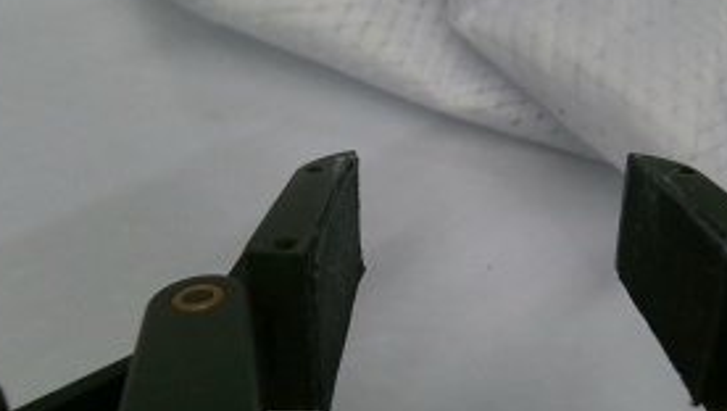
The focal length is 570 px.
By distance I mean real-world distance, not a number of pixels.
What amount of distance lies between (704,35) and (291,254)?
137 millimetres

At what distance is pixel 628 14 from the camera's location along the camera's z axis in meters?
0.146

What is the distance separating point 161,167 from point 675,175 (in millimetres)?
116

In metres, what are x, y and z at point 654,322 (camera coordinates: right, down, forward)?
(0.047, 0.019, 0.087)

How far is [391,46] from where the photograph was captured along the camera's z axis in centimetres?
15.3

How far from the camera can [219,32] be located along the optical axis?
0.162 metres

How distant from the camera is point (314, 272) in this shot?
77 mm

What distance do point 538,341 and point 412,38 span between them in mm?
88

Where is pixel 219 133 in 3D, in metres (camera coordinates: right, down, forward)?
(-0.036, -0.019, 0.152)

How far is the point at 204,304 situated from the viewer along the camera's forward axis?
0.237ft

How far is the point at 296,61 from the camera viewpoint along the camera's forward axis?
0.163 m

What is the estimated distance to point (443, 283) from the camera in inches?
5.84

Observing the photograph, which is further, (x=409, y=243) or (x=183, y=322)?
(x=409, y=243)

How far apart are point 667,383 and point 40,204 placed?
0.164 meters

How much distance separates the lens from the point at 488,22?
149mm

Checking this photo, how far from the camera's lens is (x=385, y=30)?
0.153m

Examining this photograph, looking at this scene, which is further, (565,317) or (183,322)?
(565,317)

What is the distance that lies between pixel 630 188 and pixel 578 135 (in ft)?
0.173

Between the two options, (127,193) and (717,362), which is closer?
(717,362)

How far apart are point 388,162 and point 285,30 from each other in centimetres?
4.3

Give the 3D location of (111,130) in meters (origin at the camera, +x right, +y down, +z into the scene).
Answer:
(-0.061, -0.019, 0.148)
